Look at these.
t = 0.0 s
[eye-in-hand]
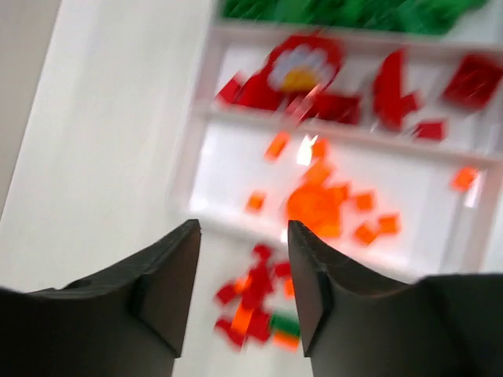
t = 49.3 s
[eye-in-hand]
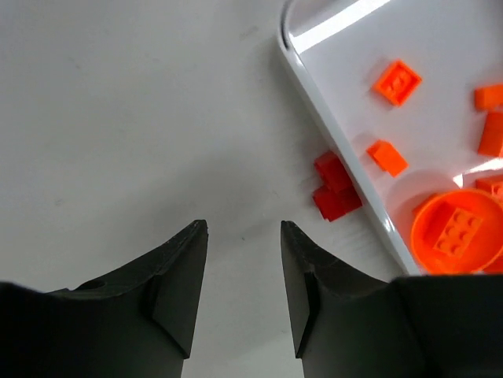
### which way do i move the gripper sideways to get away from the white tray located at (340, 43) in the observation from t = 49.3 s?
left

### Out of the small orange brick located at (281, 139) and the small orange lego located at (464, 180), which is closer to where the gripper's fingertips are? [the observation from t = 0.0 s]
the small orange brick

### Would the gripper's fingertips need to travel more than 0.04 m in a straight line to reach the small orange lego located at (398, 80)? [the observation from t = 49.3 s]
yep

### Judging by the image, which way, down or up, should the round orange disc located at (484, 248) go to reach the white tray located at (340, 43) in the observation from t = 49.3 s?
up

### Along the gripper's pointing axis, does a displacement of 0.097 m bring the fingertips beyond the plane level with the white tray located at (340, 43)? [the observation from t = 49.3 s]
yep

